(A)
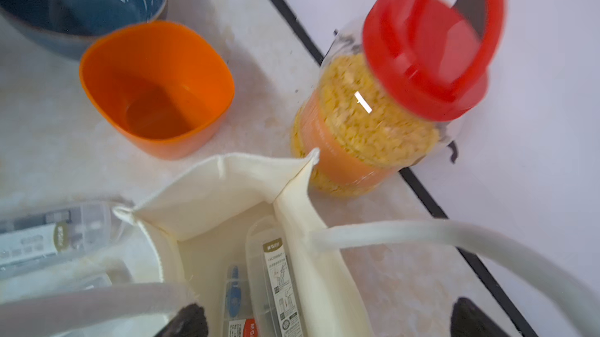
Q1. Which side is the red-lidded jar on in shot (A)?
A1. right

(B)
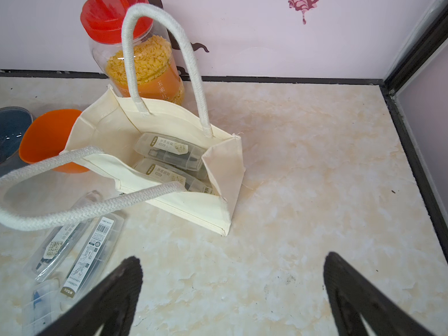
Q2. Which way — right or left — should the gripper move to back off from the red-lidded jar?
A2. right

